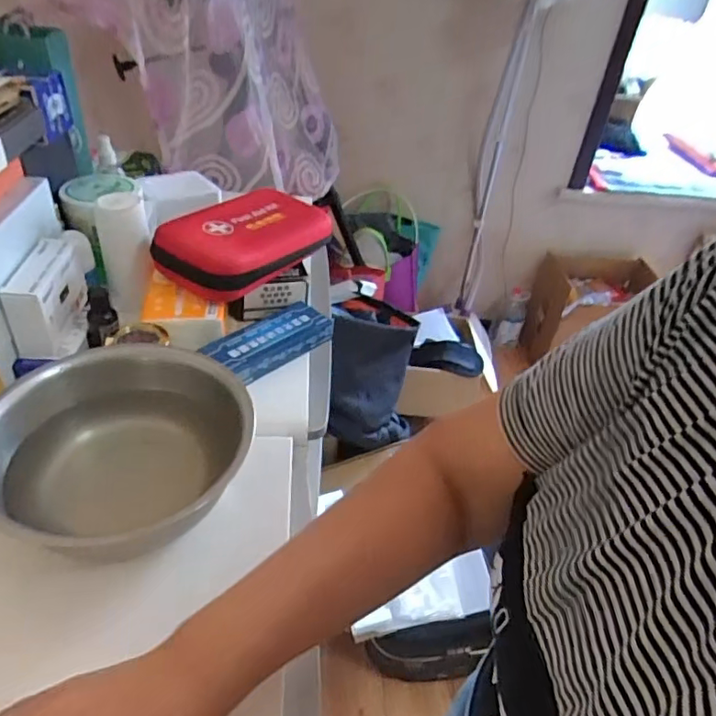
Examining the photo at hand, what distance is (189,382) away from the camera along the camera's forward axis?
0.53 metres

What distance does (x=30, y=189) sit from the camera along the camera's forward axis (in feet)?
1.95

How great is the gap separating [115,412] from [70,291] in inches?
6.91

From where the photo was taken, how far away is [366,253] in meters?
1.73

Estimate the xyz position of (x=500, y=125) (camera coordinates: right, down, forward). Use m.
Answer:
(0.420, -0.685, 1.656)

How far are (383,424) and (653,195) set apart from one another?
1.37 m

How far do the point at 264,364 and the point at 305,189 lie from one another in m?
0.70

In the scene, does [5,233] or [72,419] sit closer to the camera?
[72,419]

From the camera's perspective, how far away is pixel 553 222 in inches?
78.99

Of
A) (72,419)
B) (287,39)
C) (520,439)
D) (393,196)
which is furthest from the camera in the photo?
(393,196)

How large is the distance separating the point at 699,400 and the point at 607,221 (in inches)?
79.21

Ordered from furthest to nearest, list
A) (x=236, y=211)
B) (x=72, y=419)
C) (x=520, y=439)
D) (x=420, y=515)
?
(x=236, y=211), (x=72, y=419), (x=420, y=515), (x=520, y=439)

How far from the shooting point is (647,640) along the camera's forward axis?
0.23 metres

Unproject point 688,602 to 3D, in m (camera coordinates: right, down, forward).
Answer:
(0.131, 0.097, 0.222)

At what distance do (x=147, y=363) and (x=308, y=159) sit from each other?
80.2 cm

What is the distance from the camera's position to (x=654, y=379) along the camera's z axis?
27.8cm

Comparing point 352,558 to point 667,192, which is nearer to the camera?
point 352,558

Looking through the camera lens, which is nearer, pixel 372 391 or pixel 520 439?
pixel 520 439

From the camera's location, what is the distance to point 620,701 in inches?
9.10

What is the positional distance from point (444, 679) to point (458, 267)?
142.2cm

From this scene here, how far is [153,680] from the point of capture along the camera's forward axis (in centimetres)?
29.2

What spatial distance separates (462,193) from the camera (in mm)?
2011

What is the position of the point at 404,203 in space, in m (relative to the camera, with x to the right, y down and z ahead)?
(0.165, -0.549, 1.996)
